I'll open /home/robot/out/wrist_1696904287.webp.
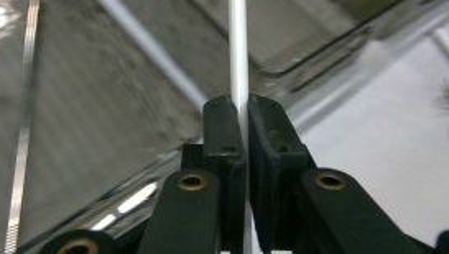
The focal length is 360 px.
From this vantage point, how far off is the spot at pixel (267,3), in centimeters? approximately 34.7 cm
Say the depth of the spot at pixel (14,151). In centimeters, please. approximately 23.2 cm
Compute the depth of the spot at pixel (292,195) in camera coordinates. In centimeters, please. approximately 7.7 cm
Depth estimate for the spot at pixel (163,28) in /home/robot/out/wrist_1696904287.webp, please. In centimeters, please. approximately 27.5 cm
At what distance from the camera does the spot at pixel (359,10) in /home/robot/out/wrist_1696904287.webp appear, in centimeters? approximately 30.3 cm
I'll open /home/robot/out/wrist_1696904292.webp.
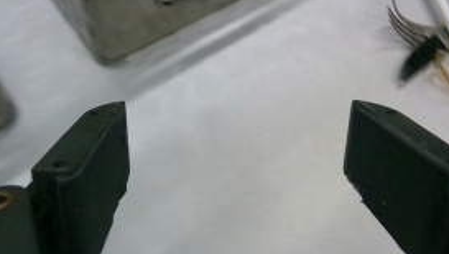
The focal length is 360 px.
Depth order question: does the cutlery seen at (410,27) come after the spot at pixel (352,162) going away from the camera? yes
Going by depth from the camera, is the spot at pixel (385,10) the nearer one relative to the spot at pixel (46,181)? no
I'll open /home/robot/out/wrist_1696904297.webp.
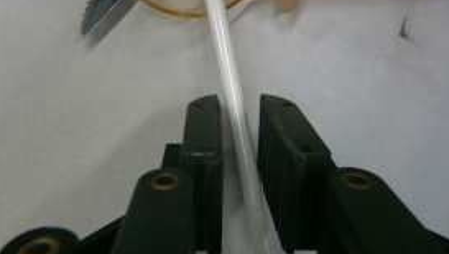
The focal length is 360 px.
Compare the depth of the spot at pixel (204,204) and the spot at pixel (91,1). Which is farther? the spot at pixel (91,1)
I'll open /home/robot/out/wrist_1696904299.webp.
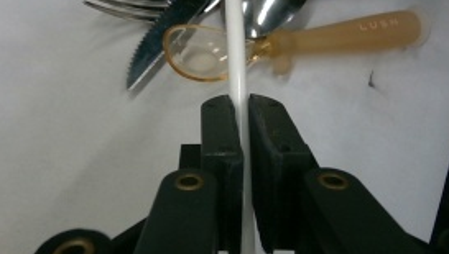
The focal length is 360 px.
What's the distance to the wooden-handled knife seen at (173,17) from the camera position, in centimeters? approximately 16.3 cm
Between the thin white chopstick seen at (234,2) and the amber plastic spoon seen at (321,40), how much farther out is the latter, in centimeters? approximately 5.1 cm
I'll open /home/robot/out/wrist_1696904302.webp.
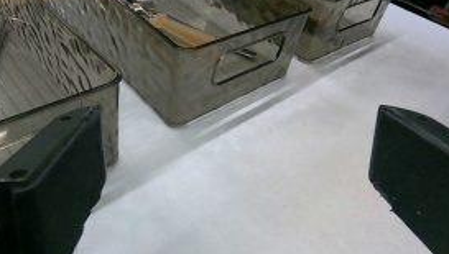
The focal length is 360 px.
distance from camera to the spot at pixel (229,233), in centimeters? approximately 23.2 cm
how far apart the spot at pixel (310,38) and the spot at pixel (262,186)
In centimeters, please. approximately 18.8 cm
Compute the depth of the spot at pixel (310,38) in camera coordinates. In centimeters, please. approximately 37.6 cm
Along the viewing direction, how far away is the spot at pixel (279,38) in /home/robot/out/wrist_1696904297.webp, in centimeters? approximately 12.6 cm
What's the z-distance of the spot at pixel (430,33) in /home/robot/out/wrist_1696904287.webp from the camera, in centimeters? approximately 36.8 cm
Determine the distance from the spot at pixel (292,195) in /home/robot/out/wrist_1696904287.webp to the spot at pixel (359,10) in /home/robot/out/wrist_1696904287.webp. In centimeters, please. approximately 27.2 cm
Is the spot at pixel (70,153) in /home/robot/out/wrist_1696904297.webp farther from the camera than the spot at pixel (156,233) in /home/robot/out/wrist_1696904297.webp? yes
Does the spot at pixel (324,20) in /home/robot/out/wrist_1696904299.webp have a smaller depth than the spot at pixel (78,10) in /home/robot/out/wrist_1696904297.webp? no
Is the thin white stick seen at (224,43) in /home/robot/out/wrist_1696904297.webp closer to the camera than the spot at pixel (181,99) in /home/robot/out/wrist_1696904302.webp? yes
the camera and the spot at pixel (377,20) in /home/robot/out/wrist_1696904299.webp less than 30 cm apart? yes
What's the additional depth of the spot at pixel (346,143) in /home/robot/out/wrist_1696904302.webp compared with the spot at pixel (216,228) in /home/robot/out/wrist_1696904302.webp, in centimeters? approximately 8.0 cm
